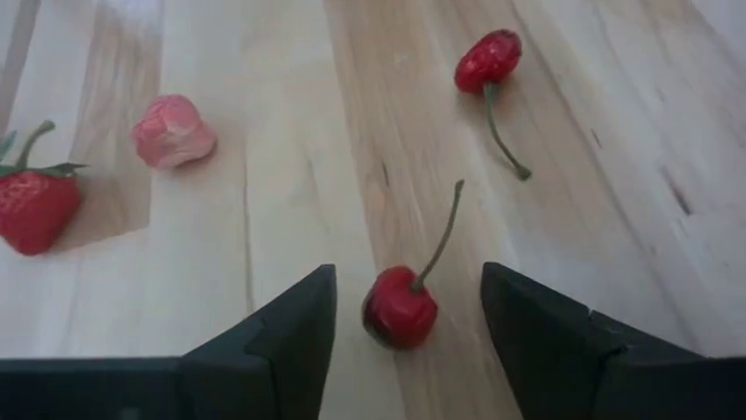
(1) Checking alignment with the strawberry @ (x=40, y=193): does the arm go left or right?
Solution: In the photo, the strawberry @ (x=40, y=193) is found to the left of the gripper.
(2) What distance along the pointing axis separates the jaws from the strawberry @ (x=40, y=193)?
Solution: Looking down the gripper's axis, the fingertips are behind the strawberry @ (x=40, y=193) by 4.2 centimeters.
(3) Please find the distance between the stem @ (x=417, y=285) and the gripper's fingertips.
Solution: The stem @ (x=417, y=285) lies roughly 0.4 centimeters from the fingertips.
